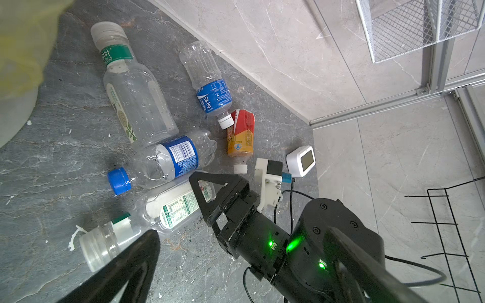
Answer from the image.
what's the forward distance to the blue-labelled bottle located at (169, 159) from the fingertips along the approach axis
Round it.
0.15 m.
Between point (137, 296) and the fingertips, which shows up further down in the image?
Point (137, 296).
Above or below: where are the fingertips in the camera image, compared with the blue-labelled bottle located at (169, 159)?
Below.
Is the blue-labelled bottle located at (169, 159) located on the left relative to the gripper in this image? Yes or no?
Yes
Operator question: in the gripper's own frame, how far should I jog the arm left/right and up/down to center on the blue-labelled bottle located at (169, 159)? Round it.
Left 0.10 m; down 0.04 m.
